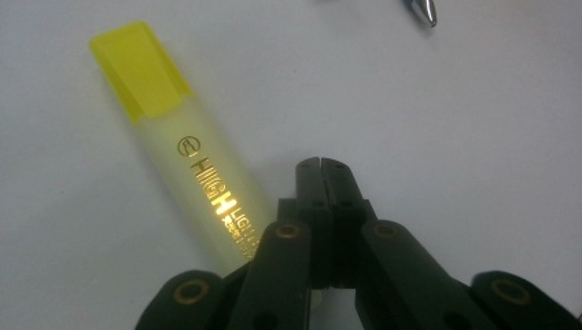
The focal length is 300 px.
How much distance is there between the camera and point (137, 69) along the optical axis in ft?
0.35

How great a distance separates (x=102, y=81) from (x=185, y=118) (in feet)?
0.14

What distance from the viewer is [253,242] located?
88 mm

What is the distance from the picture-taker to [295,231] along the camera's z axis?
0.227ft

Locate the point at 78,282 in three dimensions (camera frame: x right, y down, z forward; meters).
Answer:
(-0.066, 0.037, 0.093)

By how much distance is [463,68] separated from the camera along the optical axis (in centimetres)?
14.5

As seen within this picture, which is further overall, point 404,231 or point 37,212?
point 37,212

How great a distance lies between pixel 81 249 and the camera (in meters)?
0.10

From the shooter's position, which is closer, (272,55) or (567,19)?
(272,55)

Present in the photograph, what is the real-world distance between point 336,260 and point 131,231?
0.227 ft

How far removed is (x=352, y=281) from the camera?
0.259 feet

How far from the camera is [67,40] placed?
12.1 centimetres

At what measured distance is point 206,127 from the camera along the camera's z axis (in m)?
0.11

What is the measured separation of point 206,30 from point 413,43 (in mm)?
99

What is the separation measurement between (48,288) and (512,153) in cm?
18.4

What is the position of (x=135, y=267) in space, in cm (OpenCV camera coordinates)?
(-5.0, 3.4, 9.6)

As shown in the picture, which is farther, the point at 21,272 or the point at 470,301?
the point at 21,272

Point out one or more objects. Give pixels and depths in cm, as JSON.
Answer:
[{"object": "yellow highlighter", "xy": [185, 147], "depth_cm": 10.5}]
